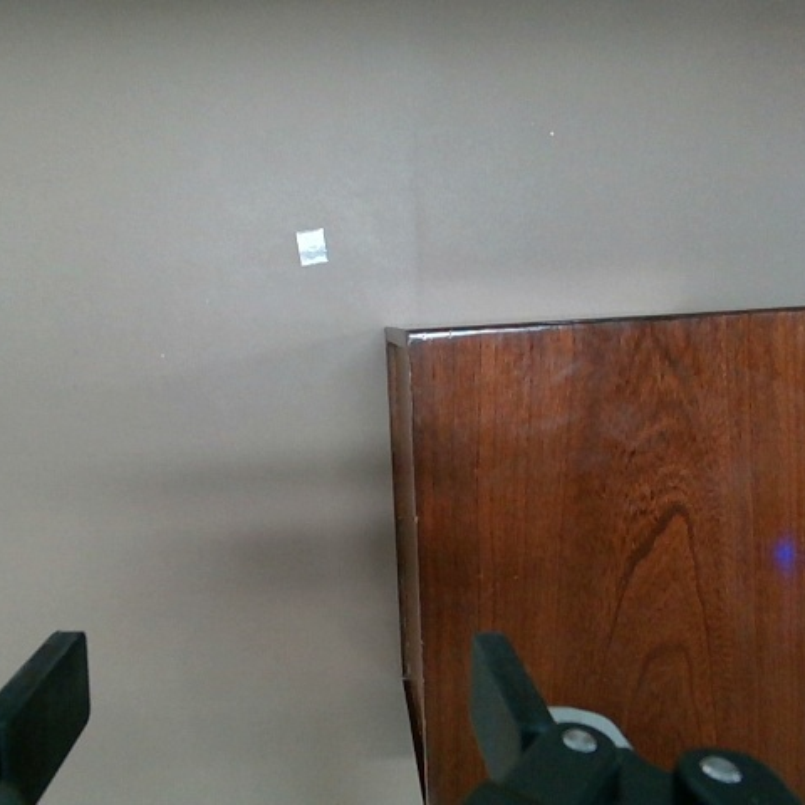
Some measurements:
how far is the box at (618, 535) away from the gripper tips
Answer: About 29.1 centimeters.
